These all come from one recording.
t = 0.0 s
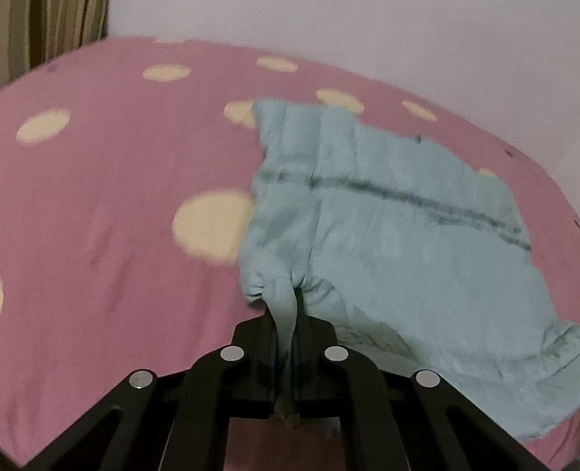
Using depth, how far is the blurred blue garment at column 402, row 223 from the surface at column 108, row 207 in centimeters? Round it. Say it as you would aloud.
Thirty-one centimetres.
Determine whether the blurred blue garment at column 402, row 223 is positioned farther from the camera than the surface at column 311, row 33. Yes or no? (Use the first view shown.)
No.
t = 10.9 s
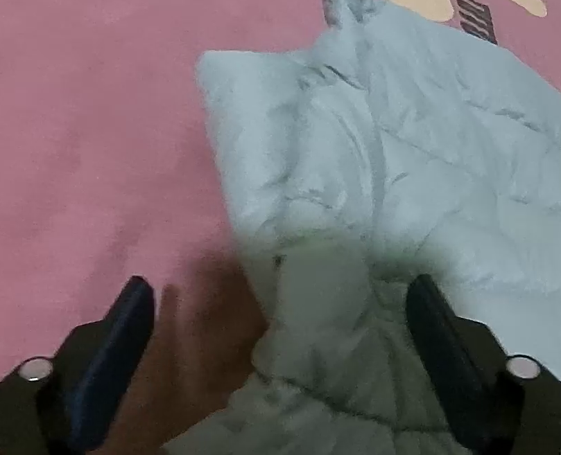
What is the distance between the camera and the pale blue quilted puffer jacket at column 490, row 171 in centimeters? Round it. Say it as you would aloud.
Eighteen centimetres.
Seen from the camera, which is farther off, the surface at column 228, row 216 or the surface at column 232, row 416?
The surface at column 228, row 216.
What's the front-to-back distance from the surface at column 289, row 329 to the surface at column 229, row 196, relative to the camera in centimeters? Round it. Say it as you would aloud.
Three centimetres.
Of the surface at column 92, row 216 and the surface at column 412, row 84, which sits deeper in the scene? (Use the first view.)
The surface at column 412, row 84.
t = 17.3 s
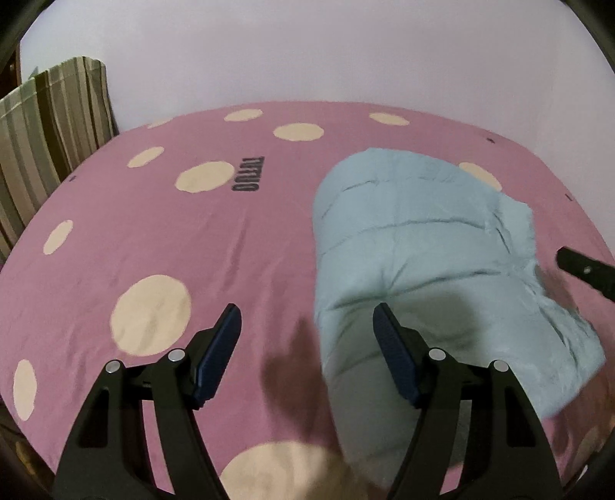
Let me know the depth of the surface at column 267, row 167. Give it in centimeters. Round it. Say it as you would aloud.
Thirty-six centimetres.
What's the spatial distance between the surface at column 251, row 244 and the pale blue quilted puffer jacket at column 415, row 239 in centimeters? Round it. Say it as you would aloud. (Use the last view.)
Seventeen centimetres.
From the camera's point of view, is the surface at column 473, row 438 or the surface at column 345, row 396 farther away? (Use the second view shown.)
The surface at column 345, row 396.
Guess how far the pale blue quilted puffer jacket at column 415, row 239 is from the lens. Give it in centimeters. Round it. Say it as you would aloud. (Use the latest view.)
Sixteen centimetres.
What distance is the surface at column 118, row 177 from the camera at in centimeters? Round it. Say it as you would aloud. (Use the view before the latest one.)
Fifteen centimetres.
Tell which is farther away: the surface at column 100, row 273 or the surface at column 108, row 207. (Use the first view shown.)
The surface at column 108, row 207.
